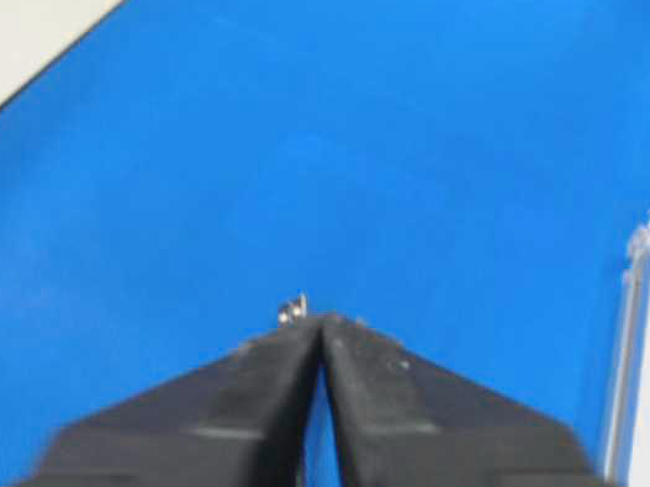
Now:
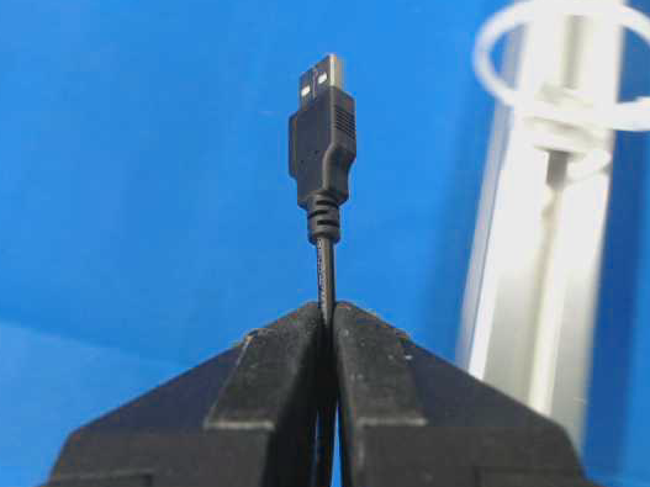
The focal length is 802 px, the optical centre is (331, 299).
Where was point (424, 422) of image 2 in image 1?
on the gripper
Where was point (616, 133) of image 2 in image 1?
out of view
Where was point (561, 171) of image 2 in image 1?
out of view
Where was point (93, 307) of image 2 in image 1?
out of view
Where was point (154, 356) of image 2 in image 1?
out of view
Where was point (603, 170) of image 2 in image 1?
out of view
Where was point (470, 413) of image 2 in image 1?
on the gripper
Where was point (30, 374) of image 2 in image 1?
out of view
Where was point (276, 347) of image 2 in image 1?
on the gripper
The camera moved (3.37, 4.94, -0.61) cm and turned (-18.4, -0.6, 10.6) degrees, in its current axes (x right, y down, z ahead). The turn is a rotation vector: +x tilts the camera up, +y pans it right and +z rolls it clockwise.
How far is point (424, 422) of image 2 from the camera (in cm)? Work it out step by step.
Same point in image 1: it moves with the camera, so can't triangulate
Estimated depth ≈ 8.4 cm
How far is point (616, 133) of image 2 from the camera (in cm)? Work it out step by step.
Same point in image 1: out of view, so can't triangulate
Estimated depth ≈ 26.0 cm
